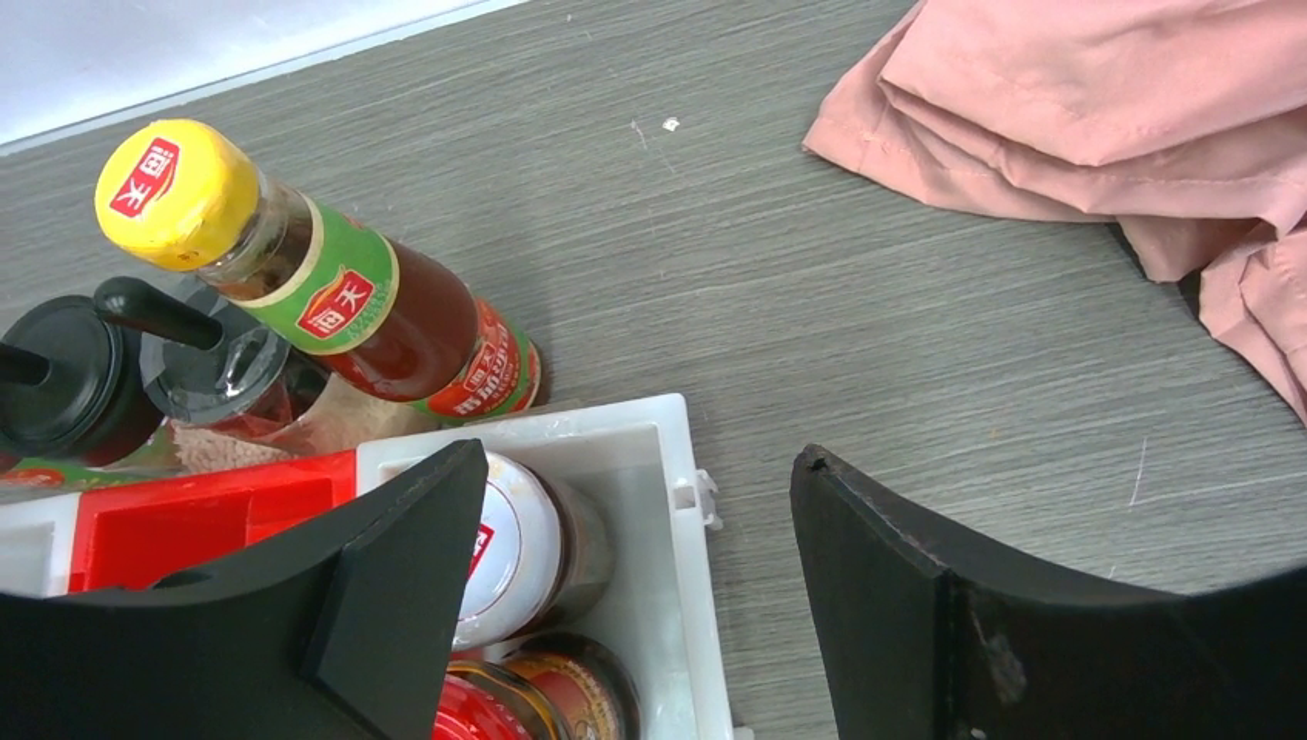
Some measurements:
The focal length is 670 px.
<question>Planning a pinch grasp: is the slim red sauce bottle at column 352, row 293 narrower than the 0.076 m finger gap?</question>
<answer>yep</answer>
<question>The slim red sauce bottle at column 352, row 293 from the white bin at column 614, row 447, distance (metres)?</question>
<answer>0.10 m</answer>
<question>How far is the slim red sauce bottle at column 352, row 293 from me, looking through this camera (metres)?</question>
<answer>0.18 m</answer>
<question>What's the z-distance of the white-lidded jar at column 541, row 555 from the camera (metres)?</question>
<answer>0.20 m</answer>
